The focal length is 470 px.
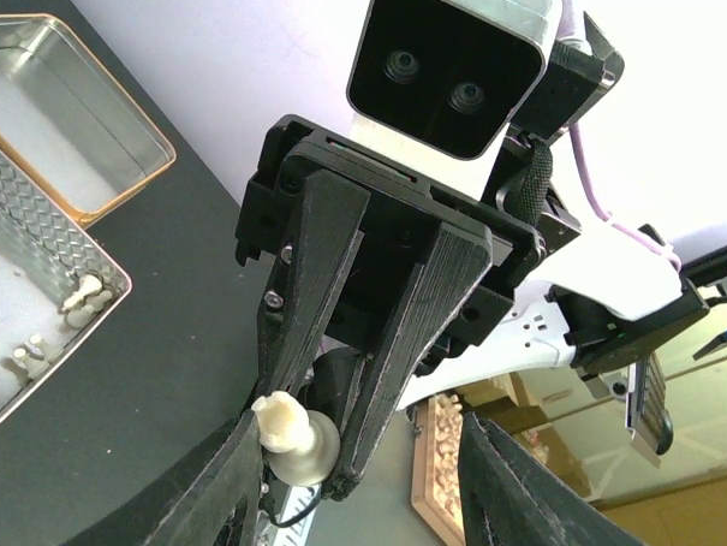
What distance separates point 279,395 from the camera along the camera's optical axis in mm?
99

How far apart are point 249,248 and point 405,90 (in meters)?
0.088

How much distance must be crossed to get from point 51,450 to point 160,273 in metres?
0.216

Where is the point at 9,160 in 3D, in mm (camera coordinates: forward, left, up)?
(360, 275, 87)

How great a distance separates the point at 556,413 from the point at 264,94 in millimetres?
3163

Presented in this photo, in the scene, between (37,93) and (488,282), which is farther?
(37,93)

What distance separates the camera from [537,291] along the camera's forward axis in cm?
48.3

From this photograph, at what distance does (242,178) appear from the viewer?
75.1cm

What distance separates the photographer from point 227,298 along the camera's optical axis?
0.583m

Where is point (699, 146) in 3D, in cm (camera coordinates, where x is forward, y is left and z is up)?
(60.6, -43.2, 16.2)

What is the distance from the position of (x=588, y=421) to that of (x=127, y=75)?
3.323 meters

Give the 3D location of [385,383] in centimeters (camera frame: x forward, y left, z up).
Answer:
(11.5, -0.5, -2.7)

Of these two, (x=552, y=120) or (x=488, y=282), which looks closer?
(x=552, y=120)

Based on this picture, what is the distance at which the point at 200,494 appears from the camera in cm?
6.2

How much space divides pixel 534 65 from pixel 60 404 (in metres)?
0.398

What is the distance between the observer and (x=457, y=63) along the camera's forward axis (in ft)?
0.374

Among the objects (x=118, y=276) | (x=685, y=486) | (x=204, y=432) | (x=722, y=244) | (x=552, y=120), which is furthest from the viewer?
(x=685, y=486)

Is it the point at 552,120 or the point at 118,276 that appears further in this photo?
the point at 118,276

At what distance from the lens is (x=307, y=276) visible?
0.397 feet

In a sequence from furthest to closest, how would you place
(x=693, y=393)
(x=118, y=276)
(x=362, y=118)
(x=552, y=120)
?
(x=693, y=393), (x=118, y=276), (x=362, y=118), (x=552, y=120)

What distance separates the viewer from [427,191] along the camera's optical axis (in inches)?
6.02

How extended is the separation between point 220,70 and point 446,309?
2.188 feet

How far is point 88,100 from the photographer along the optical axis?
1.686ft
